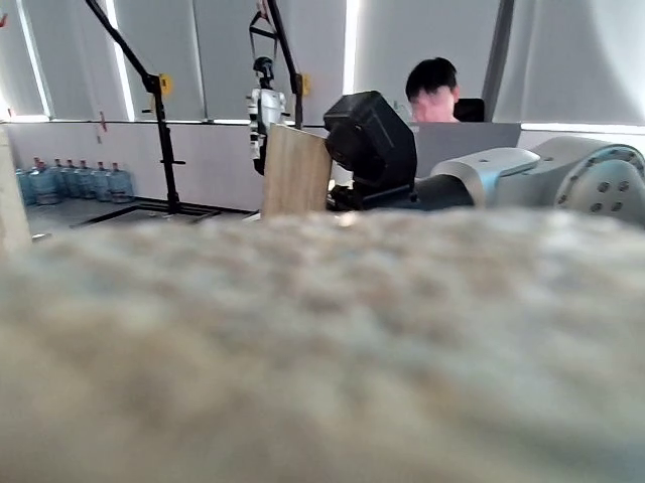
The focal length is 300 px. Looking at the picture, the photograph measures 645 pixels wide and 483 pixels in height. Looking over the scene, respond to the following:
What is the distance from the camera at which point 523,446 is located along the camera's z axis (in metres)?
0.042

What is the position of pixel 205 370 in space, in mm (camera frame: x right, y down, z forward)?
(-18, 16, 46)

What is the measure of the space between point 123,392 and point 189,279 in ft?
0.110

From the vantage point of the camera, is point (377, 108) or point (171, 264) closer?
point (171, 264)

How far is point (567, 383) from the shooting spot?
0.052 m

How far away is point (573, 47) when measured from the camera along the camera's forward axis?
1459 mm

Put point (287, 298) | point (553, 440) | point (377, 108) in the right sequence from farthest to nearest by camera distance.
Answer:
point (377, 108) → point (287, 298) → point (553, 440)

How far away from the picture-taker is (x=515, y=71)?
5.204 feet

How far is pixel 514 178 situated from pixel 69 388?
0.693ft

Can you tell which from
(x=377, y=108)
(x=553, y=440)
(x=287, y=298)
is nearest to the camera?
(x=553, y=440)

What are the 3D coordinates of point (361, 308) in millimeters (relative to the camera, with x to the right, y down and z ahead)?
(8, 10, 64)

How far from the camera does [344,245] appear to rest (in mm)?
102

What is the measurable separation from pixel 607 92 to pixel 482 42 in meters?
0.664

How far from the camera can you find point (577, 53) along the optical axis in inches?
57.66

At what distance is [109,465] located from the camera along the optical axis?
0.039 metres

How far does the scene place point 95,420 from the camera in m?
0.040

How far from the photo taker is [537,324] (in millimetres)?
66

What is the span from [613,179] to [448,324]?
0.178 m

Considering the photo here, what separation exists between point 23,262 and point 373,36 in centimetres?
221.1

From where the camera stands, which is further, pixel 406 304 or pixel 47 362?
pixel 406 304

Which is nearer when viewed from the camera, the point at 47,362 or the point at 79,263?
the point at 47,362

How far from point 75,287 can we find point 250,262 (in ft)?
0.125

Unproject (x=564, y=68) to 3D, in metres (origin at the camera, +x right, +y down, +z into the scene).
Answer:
(1.206, -0.971, 1.511)
